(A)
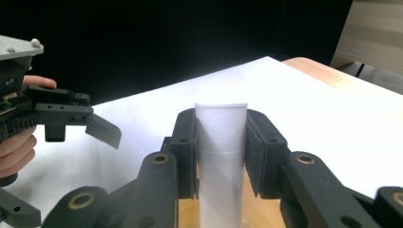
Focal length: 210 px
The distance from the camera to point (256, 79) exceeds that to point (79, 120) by 196 mm.
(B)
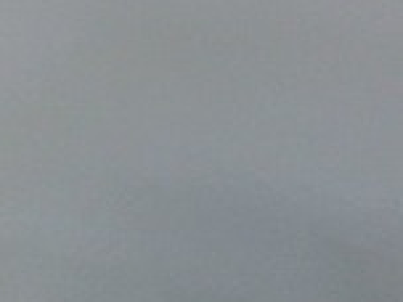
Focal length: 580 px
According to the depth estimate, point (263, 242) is 159 mm from the camera.
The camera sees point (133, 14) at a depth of 244 mm.
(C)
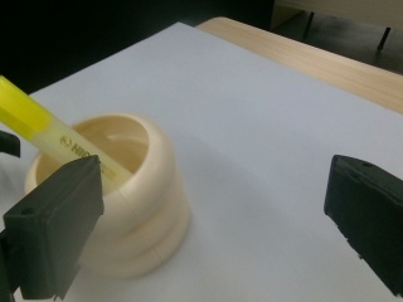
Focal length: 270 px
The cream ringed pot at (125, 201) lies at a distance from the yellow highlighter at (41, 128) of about 80 mm.
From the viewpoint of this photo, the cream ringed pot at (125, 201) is 157 mm away.
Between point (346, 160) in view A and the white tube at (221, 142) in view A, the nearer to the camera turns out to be the white tube at (221, 142) in view A.
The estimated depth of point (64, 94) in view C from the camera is 425 mm.
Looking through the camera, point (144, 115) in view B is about 197 mm away.
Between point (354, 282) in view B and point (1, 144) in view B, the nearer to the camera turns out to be point (354, 282) in view B.
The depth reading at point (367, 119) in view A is 275 mm.
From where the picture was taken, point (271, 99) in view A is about 339 mm away.
